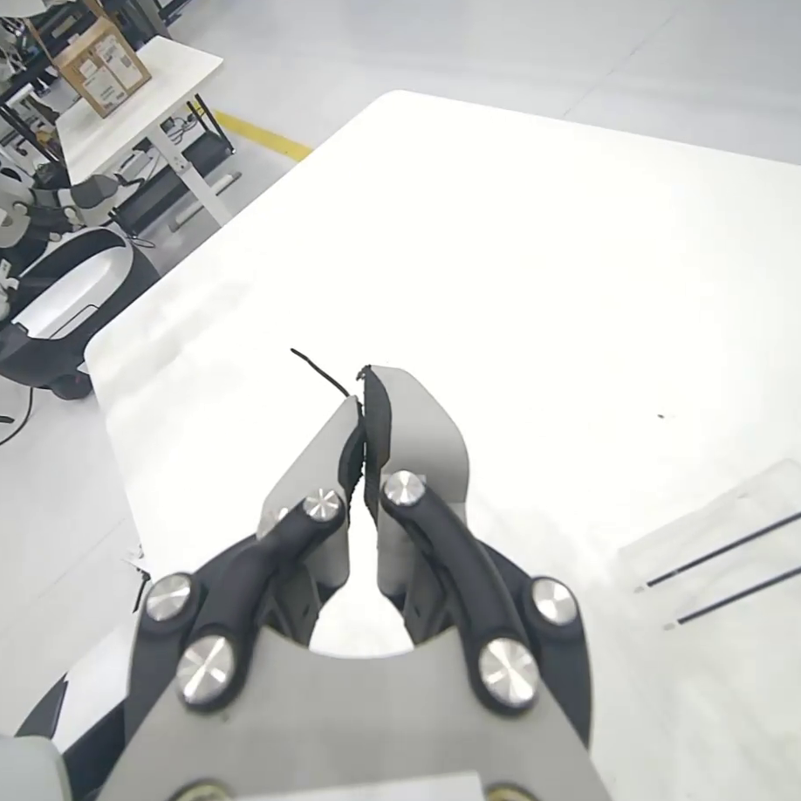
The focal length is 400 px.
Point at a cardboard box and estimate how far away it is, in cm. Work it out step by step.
Location: (98, 61)
Edges: (64, 78), (120, 33)
Size in the image = √((120 - 64)² + (78 - 33)²) = 72 px
Actual size ≈ 22.7 cm
Depth = focal length · actual size / size in the image = 400 · 22.7 / 72 = 126.1 cm
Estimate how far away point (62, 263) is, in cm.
155.0
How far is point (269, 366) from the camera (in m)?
0.393
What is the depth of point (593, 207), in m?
0.337
